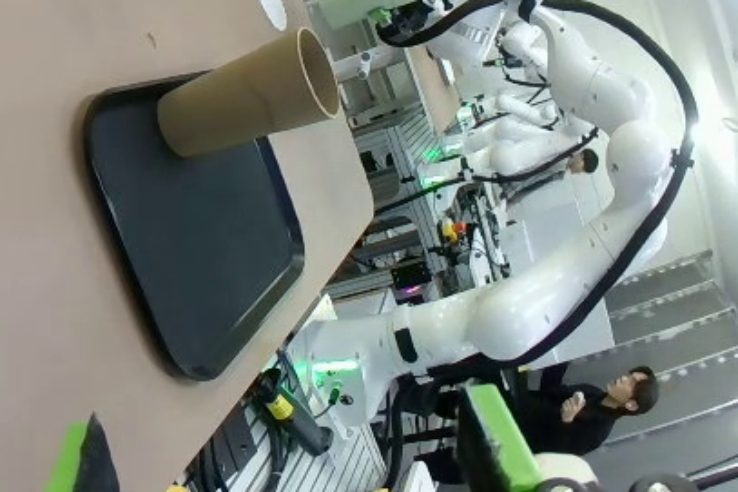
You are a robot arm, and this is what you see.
From the viewpoint of this photo, the black tray is 0.611 metres away.
From the viewpoint of this photo, the tan cup is 0.558 metres away.
Measured across, the tan cup comes to 0.071 metres.
The overall length of the tan cup works out to 0.171 metres.
